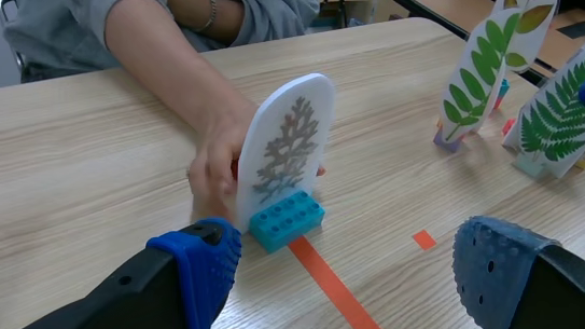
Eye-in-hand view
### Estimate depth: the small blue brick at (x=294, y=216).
roughly 38.9 centimeters

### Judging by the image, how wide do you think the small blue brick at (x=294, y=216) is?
roughly 3.5 centimeters

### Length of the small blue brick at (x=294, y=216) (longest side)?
roughly 6.6 centimeters

